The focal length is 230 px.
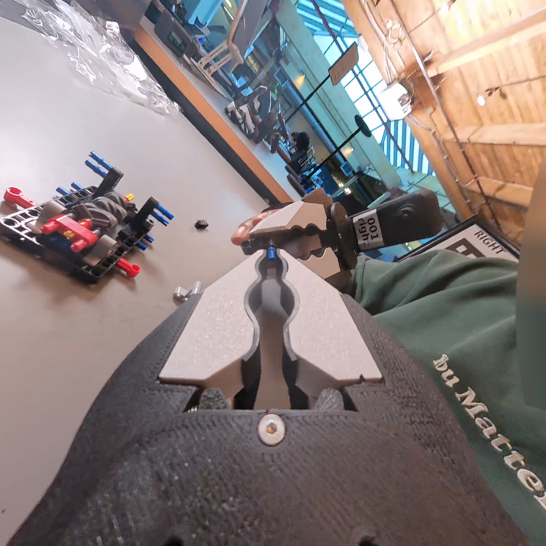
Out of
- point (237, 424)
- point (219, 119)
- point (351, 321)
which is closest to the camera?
point (237, 424)

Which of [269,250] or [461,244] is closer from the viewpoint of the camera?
[269,250]

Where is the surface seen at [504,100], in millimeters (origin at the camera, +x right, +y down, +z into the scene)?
(3263, -2436, 3235)

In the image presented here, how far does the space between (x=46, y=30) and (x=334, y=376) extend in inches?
20.83

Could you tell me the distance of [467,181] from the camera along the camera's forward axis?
4606 millimetres

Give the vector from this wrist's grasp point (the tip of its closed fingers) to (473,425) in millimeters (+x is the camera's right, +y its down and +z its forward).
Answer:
(179, 151, 52)

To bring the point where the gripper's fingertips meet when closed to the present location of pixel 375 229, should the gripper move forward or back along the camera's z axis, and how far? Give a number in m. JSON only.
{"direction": "forward", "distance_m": 0.092}

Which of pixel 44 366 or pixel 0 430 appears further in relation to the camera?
pixel 44 366

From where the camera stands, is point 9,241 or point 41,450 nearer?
point 41,450

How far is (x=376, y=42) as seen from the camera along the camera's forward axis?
158.42 inches

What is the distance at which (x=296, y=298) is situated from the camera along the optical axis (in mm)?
95

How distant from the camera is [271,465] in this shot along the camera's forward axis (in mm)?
45

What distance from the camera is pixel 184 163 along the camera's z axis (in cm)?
40.1

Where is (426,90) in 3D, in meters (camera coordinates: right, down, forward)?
(2.735, -3.250, 4.069)

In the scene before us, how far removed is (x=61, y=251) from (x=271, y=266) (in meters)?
0.132

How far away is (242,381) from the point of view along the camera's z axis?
0.234 ft

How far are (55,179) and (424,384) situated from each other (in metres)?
0.268

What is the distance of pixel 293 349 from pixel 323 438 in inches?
1.05

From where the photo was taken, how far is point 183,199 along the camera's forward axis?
32.2cm

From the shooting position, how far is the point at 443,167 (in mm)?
4707

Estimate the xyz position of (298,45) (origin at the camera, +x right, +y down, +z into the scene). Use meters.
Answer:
(0.510, -4.611, 4.640)

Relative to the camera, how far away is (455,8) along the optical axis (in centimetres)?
297.4

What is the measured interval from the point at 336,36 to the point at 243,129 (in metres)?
5.555

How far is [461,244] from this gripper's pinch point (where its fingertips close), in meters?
0.804

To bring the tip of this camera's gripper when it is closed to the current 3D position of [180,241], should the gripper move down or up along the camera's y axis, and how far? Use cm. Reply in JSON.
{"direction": "up", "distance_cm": 2.2}

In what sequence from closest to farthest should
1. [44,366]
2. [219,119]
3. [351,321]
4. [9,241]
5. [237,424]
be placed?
1. [237,424]
2. [351,321]
3. [44,366]
4. [9,241]
5. [219,119]

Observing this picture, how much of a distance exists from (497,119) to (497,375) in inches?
205.19
